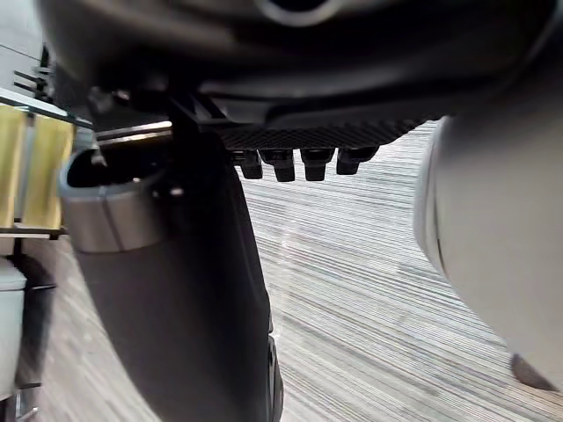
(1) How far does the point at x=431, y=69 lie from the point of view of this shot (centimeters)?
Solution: Approx. 4.3 cm.
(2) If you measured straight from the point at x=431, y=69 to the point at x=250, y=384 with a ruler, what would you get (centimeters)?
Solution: Approx. 7.5 cm.
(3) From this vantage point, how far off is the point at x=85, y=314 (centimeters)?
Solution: Approx. 118.8 cm.
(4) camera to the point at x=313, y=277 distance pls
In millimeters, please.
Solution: Approx. 663 mm.
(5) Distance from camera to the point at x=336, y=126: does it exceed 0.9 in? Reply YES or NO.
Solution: YES.
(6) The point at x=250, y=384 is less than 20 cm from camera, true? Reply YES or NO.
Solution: YES.
